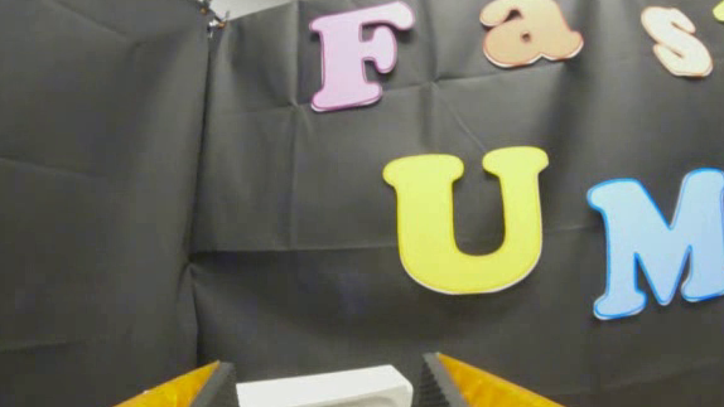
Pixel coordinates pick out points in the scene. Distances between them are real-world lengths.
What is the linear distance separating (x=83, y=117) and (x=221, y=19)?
2.708ft

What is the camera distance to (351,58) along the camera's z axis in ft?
3.427

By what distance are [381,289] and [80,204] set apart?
69.8cm

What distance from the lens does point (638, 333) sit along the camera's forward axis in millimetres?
655

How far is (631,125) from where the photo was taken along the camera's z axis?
2.433 ft

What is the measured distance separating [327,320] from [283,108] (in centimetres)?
65.4

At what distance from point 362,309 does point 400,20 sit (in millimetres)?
862

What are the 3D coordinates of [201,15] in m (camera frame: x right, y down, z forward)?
(-0.555, -0.757, 1.197)

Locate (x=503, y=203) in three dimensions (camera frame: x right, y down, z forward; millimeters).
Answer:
(297, 2, 803)

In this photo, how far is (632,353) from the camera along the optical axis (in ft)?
2.132

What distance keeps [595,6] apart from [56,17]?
1340mm

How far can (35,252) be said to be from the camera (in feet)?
1.953

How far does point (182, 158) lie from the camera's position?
3.508ft

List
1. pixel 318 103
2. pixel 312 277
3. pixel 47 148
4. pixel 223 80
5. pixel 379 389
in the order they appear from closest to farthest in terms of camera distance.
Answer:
pixel 379 389
pixel 47 148
pixel 312 277
pixel 318 103
pixel 223 80

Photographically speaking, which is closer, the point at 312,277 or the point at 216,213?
the point at 312,277

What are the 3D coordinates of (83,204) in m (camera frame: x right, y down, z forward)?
(-0.605, 0.009, 0.730)

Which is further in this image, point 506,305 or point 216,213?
point 216,213

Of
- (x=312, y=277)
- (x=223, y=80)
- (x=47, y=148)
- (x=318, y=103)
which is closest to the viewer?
(x=47, y=148)

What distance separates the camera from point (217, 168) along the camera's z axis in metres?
1.100

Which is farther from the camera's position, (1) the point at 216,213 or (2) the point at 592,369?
(1) the point at 216,213

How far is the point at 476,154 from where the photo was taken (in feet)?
2.825

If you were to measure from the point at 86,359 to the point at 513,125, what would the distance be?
43.67 inches

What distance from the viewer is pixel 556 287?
0.742 metres
